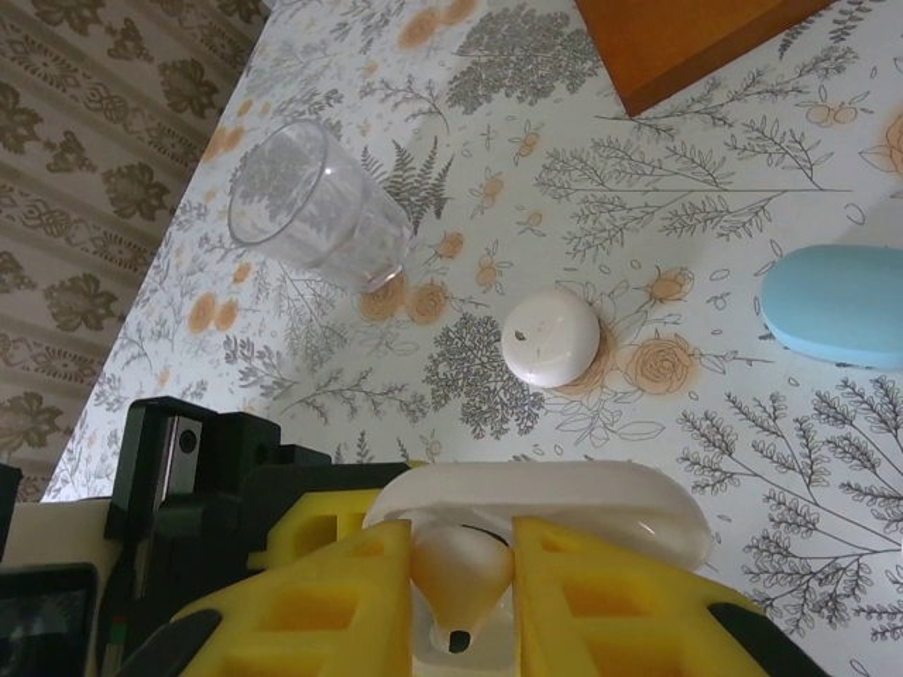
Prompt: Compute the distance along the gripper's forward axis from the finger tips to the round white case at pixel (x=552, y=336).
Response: Roughly 16.7 cm ahead of the tips.

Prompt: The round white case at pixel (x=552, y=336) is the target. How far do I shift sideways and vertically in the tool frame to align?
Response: The alignment correction needed for the round white case at pixel (x=552, y=336) in the gripper's frame is 4.6 cm right and 3.8 cm down.

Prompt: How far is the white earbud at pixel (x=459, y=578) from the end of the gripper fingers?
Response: My estimate: 0.5 cm.

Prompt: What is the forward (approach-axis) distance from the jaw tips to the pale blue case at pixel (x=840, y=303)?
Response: Estimated 11.0 cm.

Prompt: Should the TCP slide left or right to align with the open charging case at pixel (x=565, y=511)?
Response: It's right for the open charging case at pixel (x=565, y=511).

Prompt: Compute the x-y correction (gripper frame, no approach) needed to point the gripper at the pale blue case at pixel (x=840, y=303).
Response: Move 13.6 cm right and 0.1 cm up to align with the pale blue case at pixel (x=840, y=303).

